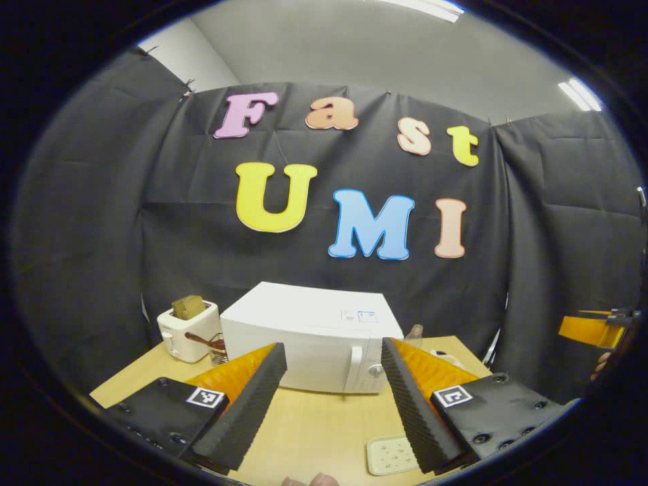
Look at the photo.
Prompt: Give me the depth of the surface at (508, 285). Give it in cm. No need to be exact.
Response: 83

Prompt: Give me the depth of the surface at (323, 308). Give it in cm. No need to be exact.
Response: 56

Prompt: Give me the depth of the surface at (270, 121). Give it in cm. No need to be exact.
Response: 87

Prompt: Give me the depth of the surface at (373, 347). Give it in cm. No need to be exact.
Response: 42

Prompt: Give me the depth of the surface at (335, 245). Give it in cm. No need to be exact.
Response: 92

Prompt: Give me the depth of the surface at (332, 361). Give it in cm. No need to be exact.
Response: 43

